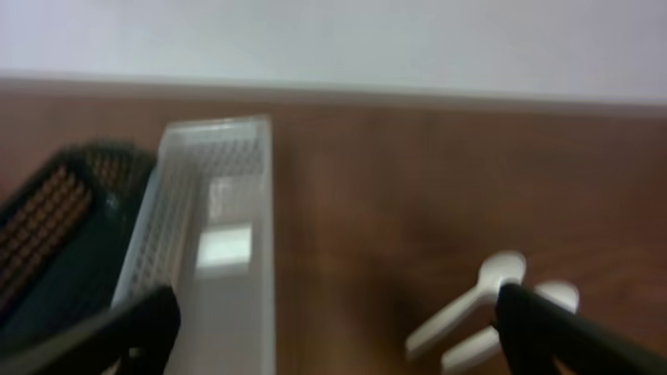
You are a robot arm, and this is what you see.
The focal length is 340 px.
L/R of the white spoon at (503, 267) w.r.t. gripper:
Right.
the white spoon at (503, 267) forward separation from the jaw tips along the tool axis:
226 millimeters.
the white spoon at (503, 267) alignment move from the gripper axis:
Right by 187 millimeters, then down by 161 millimeters.
